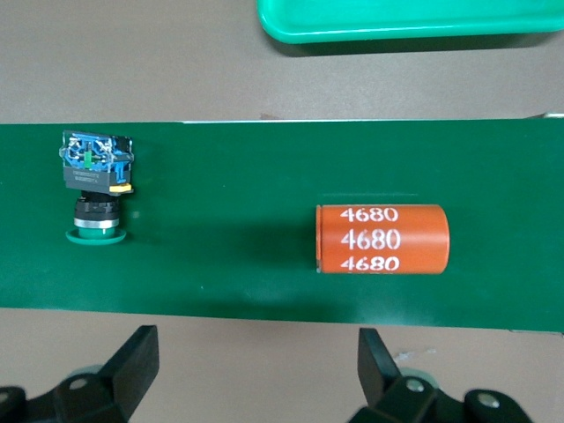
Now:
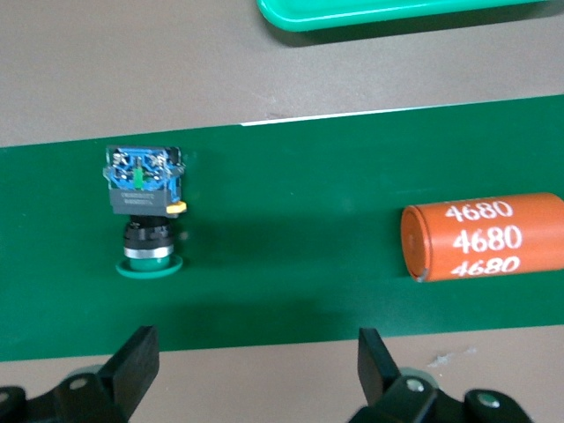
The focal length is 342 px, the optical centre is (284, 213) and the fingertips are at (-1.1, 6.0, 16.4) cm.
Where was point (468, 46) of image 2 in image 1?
[450, 68]
